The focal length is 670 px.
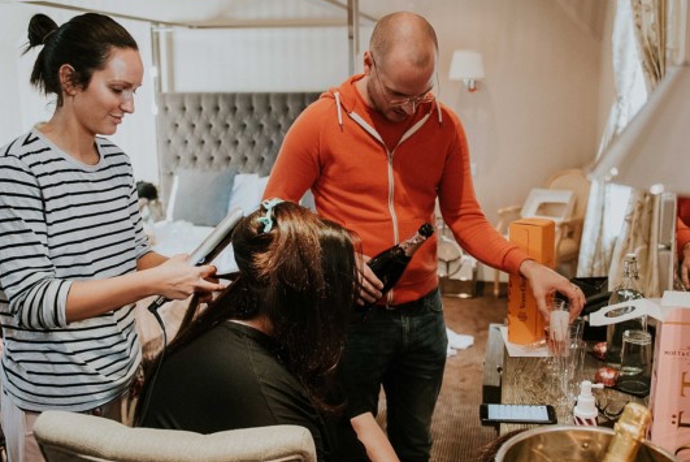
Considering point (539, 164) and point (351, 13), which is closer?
point (351, 13)

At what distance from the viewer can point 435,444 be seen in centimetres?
267

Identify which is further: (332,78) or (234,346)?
(332,78)

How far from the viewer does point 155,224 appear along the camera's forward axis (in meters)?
4.23

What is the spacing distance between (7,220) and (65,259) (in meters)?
0.13

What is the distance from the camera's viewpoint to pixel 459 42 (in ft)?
15.4

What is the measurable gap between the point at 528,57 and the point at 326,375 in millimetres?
3877

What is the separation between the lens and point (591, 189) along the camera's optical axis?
13.4 feet

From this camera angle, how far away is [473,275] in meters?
4.67

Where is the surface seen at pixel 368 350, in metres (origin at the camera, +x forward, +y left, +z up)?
(1.71, -0.06, -0.30)

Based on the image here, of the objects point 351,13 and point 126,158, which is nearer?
point 126,158

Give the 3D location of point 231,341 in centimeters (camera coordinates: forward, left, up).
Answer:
(114, 19, -18)

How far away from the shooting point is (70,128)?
1.43 m

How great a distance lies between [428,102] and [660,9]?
5.13ft

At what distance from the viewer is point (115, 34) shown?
145 cm

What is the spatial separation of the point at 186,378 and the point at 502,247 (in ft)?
2.84

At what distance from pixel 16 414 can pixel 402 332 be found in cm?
90

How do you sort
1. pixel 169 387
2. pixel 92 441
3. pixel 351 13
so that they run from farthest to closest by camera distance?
pixel 351 13 → pixel 169 387 → pixel 92 441

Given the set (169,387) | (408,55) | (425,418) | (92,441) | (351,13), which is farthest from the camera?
(351,13)

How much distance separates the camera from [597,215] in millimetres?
3867

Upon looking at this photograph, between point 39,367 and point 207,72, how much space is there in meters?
3.86

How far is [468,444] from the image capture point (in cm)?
267

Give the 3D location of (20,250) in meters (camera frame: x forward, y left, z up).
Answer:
(1.31, 0.62, -0.04)
